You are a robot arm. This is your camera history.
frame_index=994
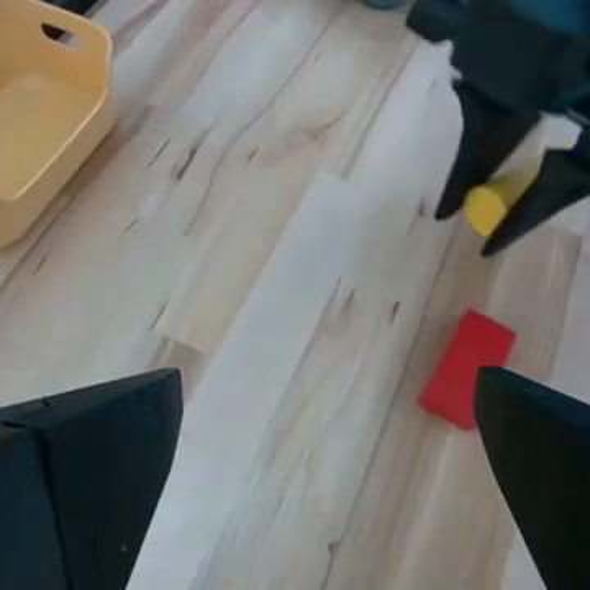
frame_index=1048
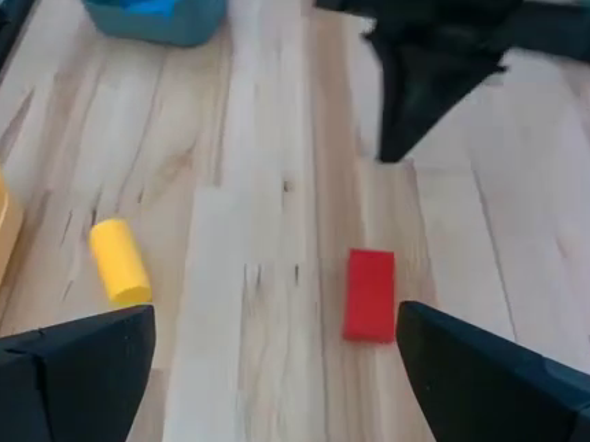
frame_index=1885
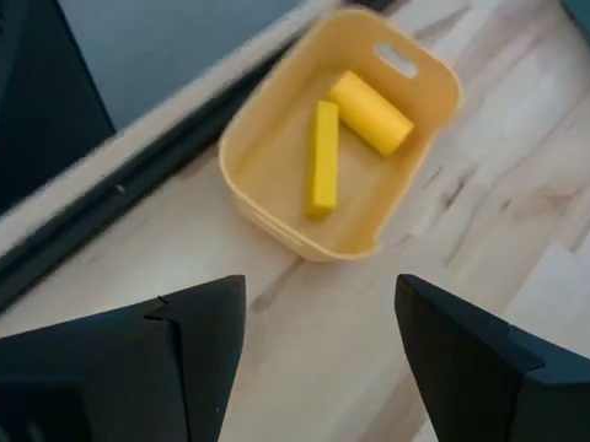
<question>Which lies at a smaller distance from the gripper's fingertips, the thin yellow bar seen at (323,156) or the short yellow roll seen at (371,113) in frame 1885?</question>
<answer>the thin yellow bar</answer>
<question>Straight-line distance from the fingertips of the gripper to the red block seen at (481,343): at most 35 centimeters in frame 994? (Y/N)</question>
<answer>Y</answer>
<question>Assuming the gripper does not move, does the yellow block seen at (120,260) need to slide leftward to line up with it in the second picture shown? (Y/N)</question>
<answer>N</answer>
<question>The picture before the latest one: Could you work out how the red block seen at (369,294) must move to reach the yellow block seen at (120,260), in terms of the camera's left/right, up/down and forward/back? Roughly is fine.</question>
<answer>17 centimeters to the left, 2 centimeters up and 2 centimeters forward</answer>
